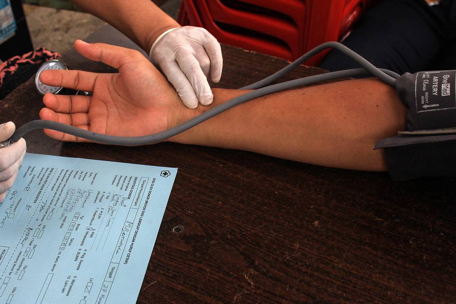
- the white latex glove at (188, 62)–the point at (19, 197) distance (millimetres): 260
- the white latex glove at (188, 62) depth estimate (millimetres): 656
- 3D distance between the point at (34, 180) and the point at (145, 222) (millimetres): 150
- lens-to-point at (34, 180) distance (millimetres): 612
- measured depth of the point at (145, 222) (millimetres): 564
